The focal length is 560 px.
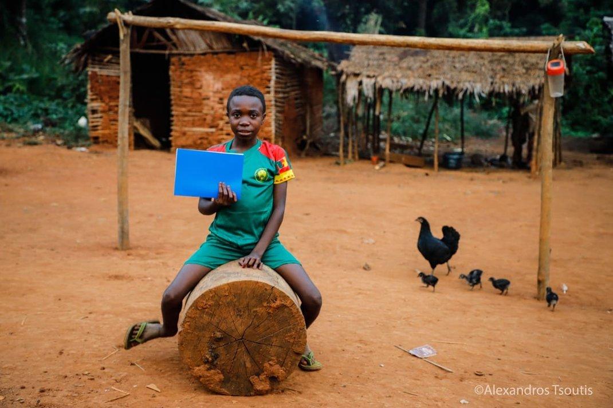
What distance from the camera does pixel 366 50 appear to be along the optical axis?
15664 millimetres

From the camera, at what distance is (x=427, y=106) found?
78.9ft

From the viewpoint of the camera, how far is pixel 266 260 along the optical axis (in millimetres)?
3260

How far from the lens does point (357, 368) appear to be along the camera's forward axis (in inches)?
141

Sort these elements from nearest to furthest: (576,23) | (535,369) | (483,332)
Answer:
(535,369) → (483,332) → (576,23)

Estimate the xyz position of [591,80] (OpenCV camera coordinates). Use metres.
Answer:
(9.82, -4.27, 19.47)

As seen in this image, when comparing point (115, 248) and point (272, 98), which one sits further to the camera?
point (272, 98)

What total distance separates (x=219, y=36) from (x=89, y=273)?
10.9 meters

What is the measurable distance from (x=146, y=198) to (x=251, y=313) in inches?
299

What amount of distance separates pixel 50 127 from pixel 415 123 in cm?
1355

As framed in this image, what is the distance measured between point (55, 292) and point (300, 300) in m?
2.58

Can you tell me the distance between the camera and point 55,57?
21.9m

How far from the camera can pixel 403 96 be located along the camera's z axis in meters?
16.3

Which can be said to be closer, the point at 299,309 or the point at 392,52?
the point at 299,309

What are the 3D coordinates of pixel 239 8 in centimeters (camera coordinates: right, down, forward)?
(-280, -816, 2353)

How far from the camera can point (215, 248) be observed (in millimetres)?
3250

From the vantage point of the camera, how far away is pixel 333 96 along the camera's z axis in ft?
82.3

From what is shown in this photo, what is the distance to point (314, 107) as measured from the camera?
765 inches

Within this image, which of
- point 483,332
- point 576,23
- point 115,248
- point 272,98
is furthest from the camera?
point 576,23

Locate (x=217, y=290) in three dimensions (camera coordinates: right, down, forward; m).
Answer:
(-0.46, 0.45, 2.93)

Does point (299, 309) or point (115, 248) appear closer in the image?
point (299, 309)

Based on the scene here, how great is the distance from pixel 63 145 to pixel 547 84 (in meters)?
13.6

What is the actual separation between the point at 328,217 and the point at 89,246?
387cm
